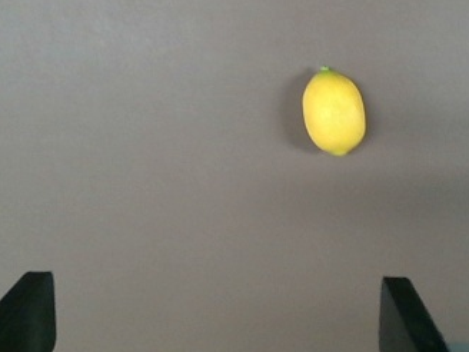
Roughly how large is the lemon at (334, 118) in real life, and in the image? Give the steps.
Real size: about 8.5 cm
Edges: (334, 72), (334, 155)
Size in pixels = 155 - 72 = 83 px
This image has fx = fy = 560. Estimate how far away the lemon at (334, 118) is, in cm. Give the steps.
Distance = focal length * real size / size in pixels = 560 * 8.5 / 83 = 57.3 cm
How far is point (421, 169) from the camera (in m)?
0.618
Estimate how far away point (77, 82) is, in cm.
61.4
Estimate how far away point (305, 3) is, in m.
0.611
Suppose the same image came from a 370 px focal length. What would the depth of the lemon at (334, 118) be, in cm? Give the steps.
Distance = focal length * real size / size in pixels = 370 * 8.5 / 83 = 37.9 cm
